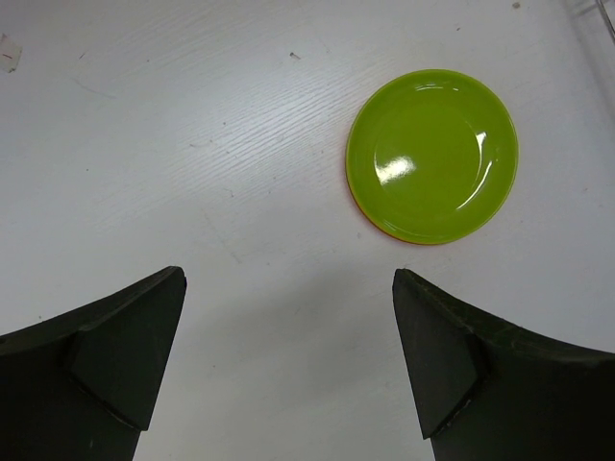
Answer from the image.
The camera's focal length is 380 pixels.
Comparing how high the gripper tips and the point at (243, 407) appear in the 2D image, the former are higher.
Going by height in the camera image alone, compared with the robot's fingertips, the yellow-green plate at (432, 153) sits higher.
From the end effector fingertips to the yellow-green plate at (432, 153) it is 9.7 inches.
